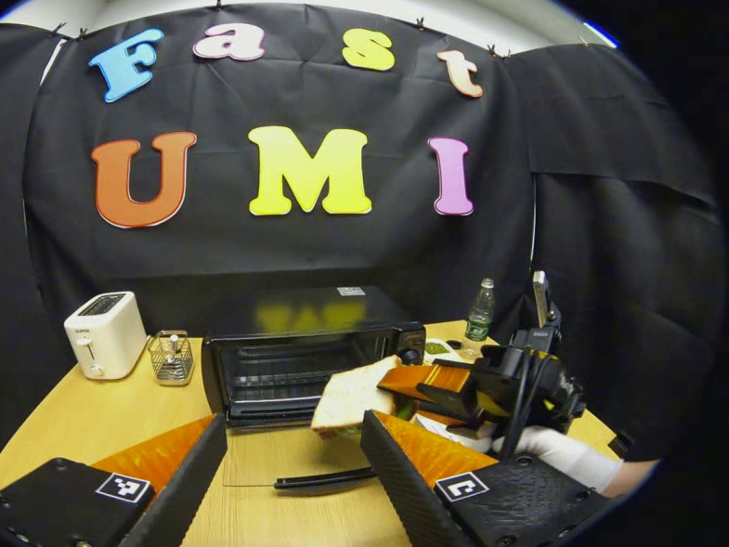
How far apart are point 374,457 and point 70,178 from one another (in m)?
0.919

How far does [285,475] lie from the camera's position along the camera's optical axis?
0.299m

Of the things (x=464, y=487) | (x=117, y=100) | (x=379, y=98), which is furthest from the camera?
(x=379, y=98)

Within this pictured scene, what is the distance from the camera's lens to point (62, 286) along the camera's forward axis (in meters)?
0.492

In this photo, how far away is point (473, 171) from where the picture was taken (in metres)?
0.894

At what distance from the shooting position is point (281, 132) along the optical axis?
676mm

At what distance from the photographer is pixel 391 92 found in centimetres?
76.4

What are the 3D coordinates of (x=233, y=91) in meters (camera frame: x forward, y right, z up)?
(0.595, -0.307, 0.566)

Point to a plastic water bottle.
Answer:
(479, 314)

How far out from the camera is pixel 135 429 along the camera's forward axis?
0.980ft

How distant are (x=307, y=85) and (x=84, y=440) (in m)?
1.047

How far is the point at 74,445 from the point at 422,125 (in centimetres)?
119.4

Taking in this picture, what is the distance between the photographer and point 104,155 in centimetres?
48.6

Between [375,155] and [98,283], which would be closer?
[98,283]

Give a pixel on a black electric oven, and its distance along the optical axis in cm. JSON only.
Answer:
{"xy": [301, 359], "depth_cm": 52.3}

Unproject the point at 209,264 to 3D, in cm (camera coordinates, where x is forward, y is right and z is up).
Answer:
(66.3, -38.1, 3.1)

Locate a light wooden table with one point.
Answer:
(281, 527)

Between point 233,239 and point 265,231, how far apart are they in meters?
0.083

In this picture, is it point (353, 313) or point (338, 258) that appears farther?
point (338, 258)

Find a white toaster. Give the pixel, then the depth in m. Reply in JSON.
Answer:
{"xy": [106, 333], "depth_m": 0.373}

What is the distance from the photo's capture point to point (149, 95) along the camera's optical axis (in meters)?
0.499
